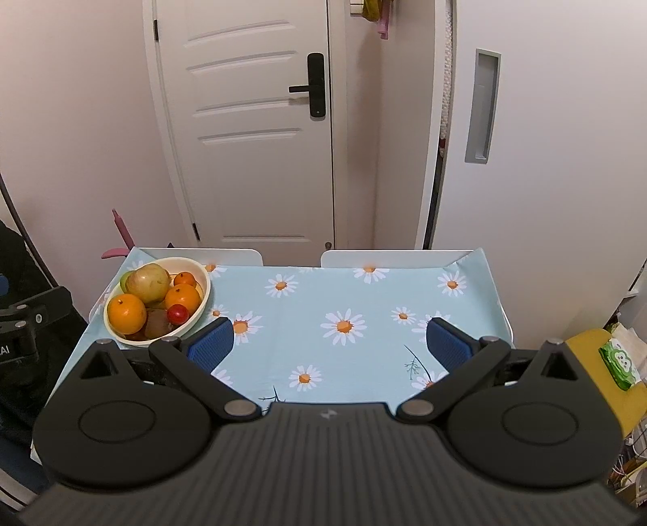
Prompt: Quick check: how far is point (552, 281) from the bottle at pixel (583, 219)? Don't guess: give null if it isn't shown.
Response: null

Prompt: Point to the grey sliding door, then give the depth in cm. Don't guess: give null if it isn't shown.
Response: (481, 105), 40.3 centimeters

